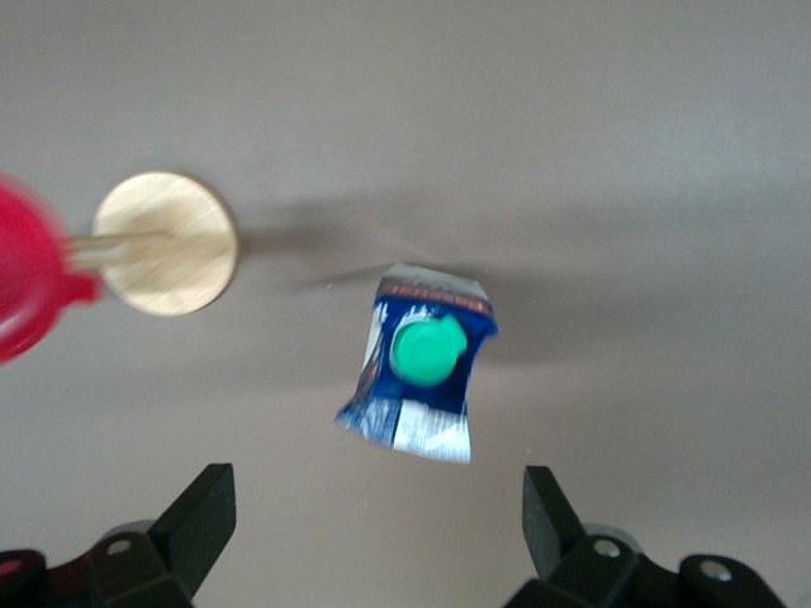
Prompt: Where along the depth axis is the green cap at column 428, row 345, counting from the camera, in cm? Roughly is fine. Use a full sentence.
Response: The camera sees the green cap at column 428, row 345 at a depth of 24 centimetres.

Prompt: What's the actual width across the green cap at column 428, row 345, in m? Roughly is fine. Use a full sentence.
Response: The green cap at column 428, row 345 has a width of 0.04 metres.

